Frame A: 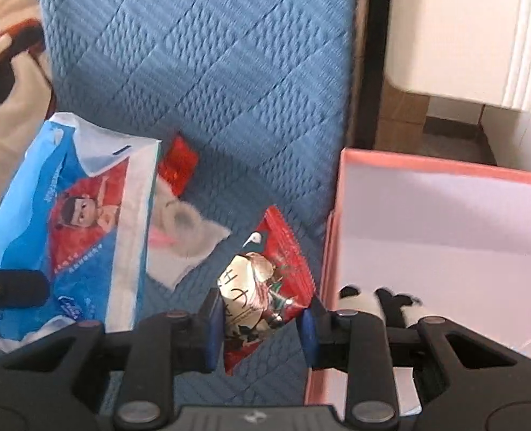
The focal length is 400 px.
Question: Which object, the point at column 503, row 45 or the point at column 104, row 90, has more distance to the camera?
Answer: The point at column 104, row 90.

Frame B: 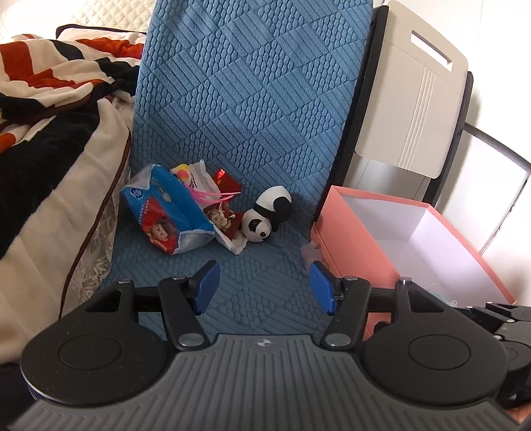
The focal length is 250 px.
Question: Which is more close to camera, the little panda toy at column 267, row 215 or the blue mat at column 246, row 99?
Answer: The blue mat.

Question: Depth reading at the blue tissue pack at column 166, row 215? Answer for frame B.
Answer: Around 369 millimetres.

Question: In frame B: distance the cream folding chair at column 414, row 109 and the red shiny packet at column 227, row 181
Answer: Around 418 millimetres.

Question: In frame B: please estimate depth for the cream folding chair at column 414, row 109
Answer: Around 429 millimetres.

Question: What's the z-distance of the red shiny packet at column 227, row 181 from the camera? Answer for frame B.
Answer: Around 456 millimetres.

